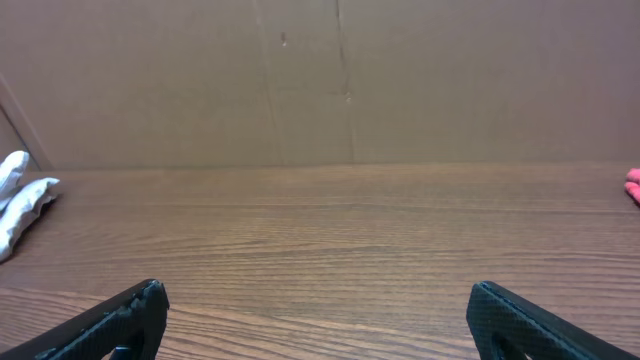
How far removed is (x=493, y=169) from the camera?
0.547 metres

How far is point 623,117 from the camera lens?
0.498m

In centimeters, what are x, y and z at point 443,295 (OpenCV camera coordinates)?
(12.6, 11.6, 32.2)

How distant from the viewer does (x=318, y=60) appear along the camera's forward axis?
1.866ft

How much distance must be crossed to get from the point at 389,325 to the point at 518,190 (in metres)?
0.317

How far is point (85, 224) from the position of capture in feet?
1.830

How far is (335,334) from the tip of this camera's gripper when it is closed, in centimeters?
23.2

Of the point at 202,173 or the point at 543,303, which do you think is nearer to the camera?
the point at 543,303

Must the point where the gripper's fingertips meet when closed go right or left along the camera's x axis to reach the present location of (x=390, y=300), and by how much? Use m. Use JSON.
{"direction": "right", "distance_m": 0.074}

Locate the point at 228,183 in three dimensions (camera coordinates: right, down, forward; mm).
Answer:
(-173, 9, 635)

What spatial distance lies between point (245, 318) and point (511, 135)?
507 millimetres

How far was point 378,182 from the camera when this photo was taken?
559mm

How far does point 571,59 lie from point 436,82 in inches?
7.56

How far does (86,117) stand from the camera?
0.753m

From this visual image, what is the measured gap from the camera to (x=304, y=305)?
334 millimetres

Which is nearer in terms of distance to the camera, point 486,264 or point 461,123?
point 486,264

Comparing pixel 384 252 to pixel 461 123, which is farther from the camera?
pixel 461 123

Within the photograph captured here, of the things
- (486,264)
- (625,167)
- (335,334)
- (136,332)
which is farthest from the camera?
(625,167)

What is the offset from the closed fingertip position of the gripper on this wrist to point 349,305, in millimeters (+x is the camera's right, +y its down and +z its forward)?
(33, 93, 232)

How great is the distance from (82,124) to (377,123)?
2.269ft

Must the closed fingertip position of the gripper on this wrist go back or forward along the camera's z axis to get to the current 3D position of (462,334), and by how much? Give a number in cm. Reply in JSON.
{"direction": "forward", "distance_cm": 18.6}

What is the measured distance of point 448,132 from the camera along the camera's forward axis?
1.874 feet

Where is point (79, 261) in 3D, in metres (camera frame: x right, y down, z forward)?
(-0.337, 0.117, 0.455)

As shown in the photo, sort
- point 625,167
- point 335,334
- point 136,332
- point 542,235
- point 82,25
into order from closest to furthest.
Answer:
point 136,332 → point 335,334 → point 542,235 → point 625,167 → point 82,25

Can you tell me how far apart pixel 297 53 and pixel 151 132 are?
38.9 cm

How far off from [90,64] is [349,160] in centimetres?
58.6

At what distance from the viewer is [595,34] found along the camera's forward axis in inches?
18.18
